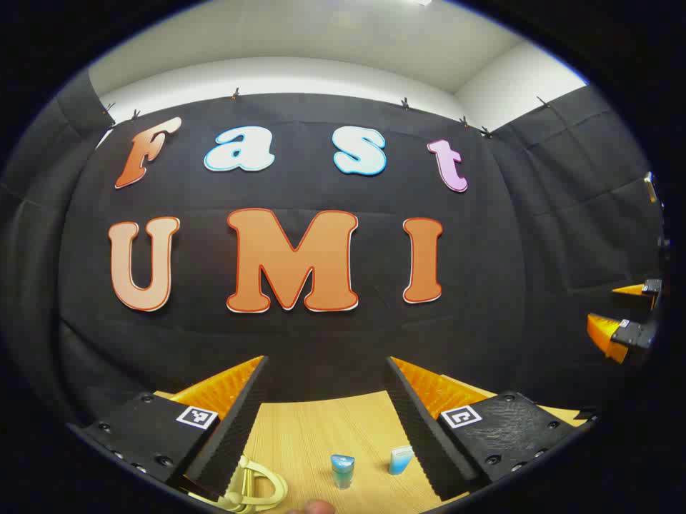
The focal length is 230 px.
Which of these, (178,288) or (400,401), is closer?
(400,401)

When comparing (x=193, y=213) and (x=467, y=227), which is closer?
(x=193, y=213)

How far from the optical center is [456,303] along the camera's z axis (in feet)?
2.50

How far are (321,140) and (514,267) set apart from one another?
3.237ft

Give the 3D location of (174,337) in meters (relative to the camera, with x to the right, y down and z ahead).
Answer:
(-0.513, 0.282, 0.522)

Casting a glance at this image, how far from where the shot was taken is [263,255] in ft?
1.96

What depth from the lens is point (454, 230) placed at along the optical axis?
77.9 cm

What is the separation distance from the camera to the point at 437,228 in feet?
2.45

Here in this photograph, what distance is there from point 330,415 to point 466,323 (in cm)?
62.3

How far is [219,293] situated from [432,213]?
2.468ft

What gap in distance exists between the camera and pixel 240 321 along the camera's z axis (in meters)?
0.58

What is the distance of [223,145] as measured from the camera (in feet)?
1.88

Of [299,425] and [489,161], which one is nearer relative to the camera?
[299,425]

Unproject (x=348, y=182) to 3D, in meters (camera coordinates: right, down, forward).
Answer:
(0.020, -0.269, 0.691)

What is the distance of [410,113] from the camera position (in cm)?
79.2

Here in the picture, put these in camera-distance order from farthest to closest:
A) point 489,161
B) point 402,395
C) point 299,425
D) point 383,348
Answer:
point 489,161
point 383,348
point 299,425
point 402,395

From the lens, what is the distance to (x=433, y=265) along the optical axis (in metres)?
0.74

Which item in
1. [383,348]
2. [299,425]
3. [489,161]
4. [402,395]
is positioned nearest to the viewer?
[402,395]

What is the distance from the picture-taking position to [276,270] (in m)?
0.61

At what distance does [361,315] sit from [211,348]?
18.83 inches

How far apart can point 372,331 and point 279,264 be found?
37.0 cm

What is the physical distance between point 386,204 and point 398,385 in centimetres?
67.9

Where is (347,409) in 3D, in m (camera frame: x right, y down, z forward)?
(0.026, 0.564, 0.592)
